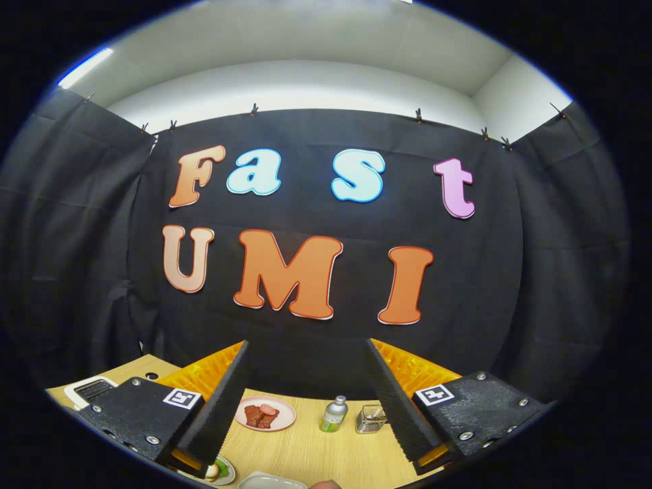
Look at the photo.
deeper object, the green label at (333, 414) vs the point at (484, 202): The point at (484, 202).
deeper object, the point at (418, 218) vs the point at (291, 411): The point at (418, 218).
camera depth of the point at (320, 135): 0.85 m.
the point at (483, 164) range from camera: 0.79 m.
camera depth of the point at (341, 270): 0.76 m.
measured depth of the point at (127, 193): 0.84 m.
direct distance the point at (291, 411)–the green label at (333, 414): 0.22 m.
